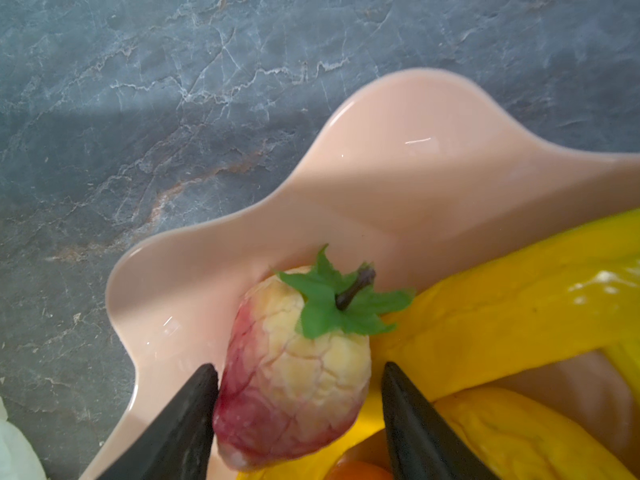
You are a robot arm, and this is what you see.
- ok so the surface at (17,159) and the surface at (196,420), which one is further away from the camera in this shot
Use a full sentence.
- Of the pair the surface at (17,159) and the surface at (196,420), the one farther out is the surface at (17,159).
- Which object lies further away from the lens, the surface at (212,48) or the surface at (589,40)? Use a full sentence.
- From the camera's viewpoint, the farther of the surface at (212,48) and the surface at (589,40) is the surface at (212,48).
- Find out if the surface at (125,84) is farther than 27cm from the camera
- No.
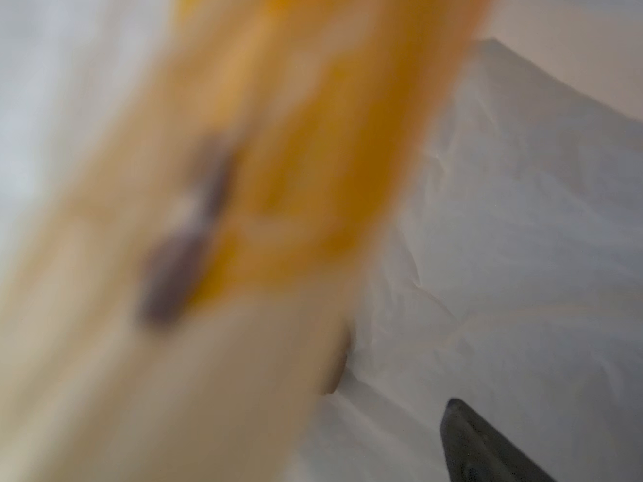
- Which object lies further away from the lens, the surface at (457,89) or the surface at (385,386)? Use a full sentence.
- From the camera's viewpoint, the farther of the surface at (457,89) and the surface at (385,386) is the surface at (457,89).
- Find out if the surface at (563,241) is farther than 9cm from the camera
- Yes.
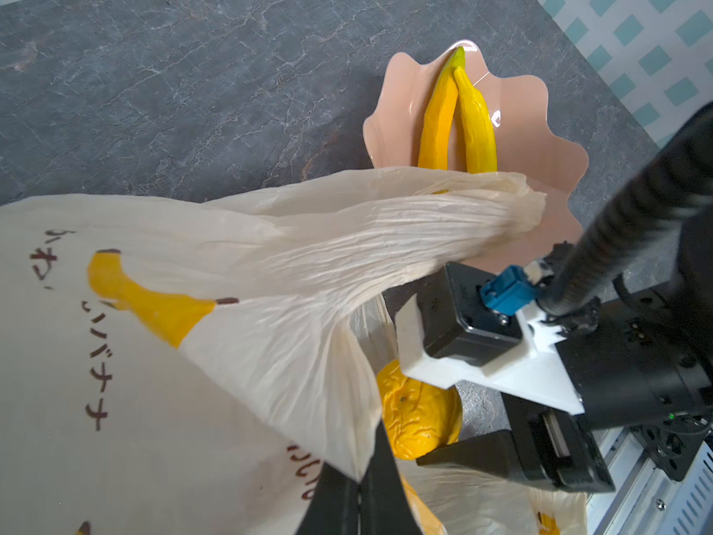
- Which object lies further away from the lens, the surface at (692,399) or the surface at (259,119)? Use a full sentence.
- From the camera's viewpoint, the farther of the surface at (692,399) and the surface at (259,119) is the surface at (259,119).
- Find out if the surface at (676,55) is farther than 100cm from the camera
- No.
